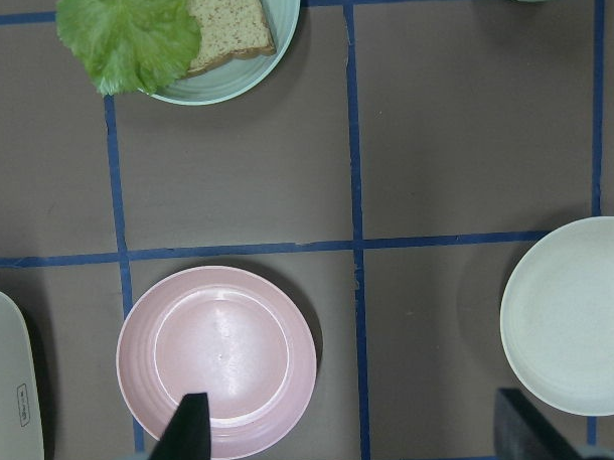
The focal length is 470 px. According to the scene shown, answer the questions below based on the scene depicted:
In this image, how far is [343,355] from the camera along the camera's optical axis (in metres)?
0.495

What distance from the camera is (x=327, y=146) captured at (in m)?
0.475

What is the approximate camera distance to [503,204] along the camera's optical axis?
0.476m

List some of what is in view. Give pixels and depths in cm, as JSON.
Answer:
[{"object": "pink plate", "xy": [216, 361], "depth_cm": 49.5}, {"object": "white plate", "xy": [577, 312], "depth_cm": 47.8}]

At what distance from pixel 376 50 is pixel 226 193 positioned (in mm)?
208

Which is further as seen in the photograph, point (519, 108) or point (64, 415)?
point (64, 415)

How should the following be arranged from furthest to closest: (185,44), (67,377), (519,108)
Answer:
(67,377) → (519,108) → (185,44)

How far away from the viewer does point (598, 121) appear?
0.466 m

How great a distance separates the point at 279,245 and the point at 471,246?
199mm

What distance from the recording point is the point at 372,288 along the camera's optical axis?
0.487 m

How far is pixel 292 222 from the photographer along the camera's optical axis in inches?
19.03

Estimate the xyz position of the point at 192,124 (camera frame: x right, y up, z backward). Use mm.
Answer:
(-116, 107, -476)

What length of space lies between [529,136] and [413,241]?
157mm

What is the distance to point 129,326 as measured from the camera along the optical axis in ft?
1.557

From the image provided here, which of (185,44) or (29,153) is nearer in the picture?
(185,44)

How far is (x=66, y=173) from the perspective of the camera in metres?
0.484

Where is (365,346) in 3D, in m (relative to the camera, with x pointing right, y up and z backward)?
(0.062, -0.124, -0.493)

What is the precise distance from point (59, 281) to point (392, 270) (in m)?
0.349
